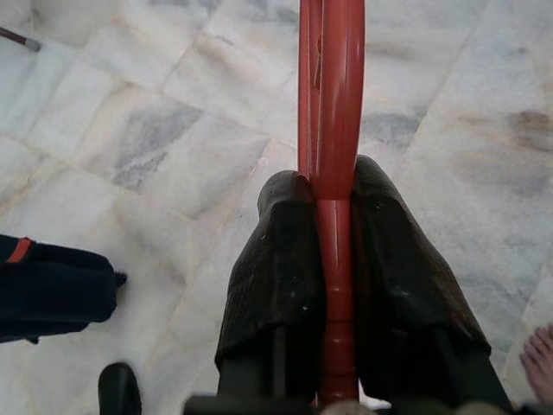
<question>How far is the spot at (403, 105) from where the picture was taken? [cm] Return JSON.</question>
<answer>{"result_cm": 77.7}</answer>
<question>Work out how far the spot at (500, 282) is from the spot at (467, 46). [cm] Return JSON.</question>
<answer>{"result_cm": 54.8}</answer>
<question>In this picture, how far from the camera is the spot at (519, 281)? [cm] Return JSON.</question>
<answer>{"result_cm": 64.5}</answer>
